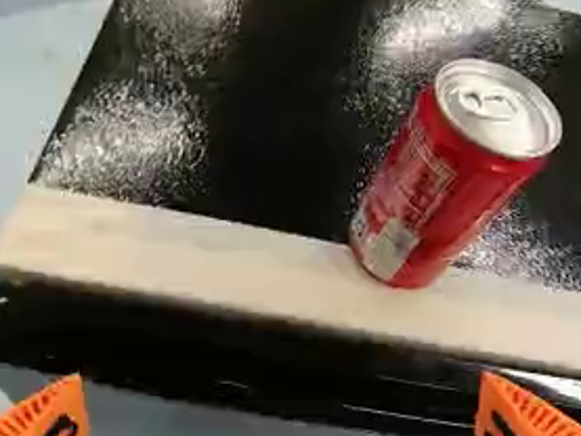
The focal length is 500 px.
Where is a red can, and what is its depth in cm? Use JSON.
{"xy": [481, 131], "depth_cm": 18.8}
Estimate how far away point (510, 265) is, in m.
0.29
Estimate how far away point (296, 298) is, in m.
0.25
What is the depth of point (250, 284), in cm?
24.8
